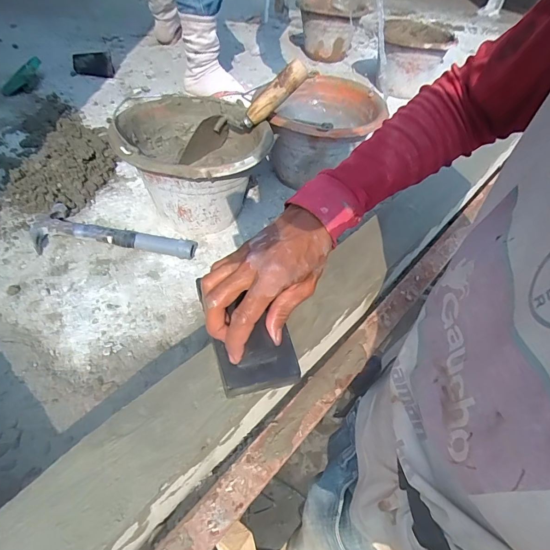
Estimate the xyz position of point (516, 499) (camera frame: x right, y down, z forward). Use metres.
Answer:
(0.148, 0.137, 0.216)

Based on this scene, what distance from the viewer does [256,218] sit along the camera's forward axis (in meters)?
0.696

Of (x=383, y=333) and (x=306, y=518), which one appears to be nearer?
(x=383, y=333)

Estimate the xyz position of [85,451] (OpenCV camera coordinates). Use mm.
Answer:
(-151, 141, 278)

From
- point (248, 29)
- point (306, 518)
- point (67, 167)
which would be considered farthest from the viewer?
point (248, 29)

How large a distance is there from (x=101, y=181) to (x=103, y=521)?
64.0 cm

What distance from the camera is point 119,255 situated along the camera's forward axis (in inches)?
23.39

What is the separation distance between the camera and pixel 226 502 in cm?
31.5

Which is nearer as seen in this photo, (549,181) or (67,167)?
(549,181)

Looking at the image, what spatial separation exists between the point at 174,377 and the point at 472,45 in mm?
2326

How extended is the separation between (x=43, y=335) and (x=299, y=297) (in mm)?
365

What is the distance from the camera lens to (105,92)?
3.363 feet

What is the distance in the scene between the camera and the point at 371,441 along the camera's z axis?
406mm

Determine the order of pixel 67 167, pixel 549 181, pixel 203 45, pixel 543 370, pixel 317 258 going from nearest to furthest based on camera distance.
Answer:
pixel 543 370 < pixel 549 181 < pixel 317 258 < pixel 67 167 < pixel 203 45

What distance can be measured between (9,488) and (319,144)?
65.8cm

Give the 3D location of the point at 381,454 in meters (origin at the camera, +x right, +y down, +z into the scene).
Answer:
(0.115, 0.195, 0.382)

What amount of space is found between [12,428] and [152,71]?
45.74 inches

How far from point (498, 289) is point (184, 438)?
0.274 m

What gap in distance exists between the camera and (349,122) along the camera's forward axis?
769mm

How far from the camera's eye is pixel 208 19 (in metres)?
0.922

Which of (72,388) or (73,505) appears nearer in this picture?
(73,505)

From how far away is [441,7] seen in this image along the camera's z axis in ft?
6.834

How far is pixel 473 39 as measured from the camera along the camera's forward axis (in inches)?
76.61
